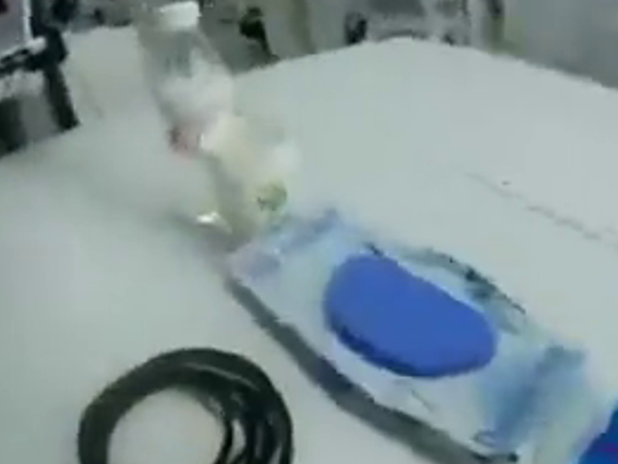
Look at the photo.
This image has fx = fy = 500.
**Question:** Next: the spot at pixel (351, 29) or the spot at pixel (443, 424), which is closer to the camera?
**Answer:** The spot at pixel (443, 424)

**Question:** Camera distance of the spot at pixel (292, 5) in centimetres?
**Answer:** 411 centimeters

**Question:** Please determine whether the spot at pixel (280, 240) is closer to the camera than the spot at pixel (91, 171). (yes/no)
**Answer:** Yes

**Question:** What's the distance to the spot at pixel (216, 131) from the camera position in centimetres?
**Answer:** 36 centimeters

